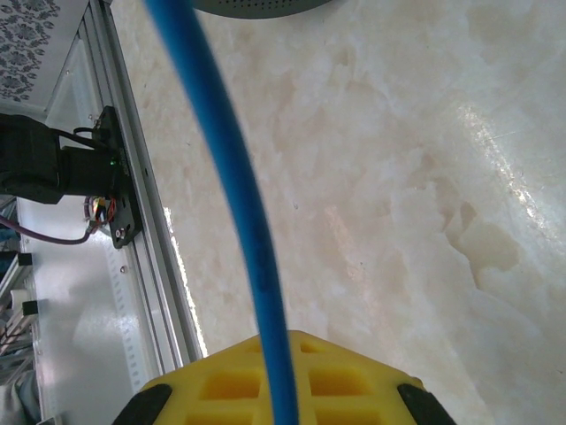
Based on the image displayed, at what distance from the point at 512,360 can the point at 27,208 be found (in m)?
0.973

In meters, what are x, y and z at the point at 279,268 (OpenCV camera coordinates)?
(-0.003, 0.042, 0.278)

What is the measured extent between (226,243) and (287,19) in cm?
19.7

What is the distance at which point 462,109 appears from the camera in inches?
7.46

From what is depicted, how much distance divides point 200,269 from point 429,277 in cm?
22.5

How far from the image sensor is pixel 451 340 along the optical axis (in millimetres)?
191

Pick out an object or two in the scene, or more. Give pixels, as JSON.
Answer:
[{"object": "dark-blue cable", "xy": [232, 177]}]

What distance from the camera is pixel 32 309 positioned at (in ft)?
2.398

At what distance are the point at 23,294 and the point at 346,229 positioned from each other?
33.99 inches

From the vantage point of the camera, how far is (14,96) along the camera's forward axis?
672 millimetres

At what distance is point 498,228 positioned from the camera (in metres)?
0.177

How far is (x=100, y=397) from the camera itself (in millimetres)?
514

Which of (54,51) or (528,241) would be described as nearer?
(528,241)

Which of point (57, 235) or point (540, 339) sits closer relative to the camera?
point (540, 339)

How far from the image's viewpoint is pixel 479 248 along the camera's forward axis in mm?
183

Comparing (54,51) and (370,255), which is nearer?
(370,255)

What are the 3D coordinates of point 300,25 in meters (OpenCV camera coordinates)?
(0.013, -0.148, 0.267)

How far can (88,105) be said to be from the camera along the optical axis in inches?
22.11
